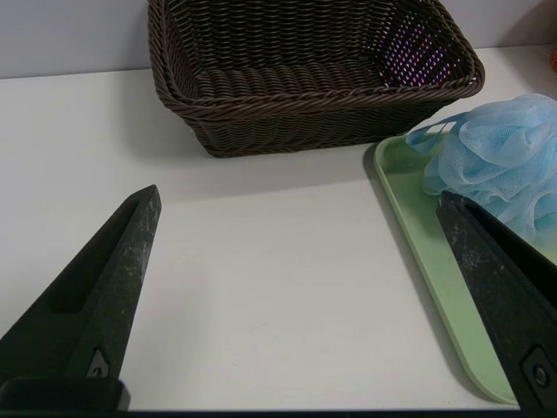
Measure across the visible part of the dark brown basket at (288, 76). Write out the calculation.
True size ~ 28.9 cm
Edges: (154, 78), (483, 78)
Size in the image = 483 - 154 = 329 px
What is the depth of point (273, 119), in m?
0.326
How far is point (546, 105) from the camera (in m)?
0.294
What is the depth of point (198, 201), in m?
0.362
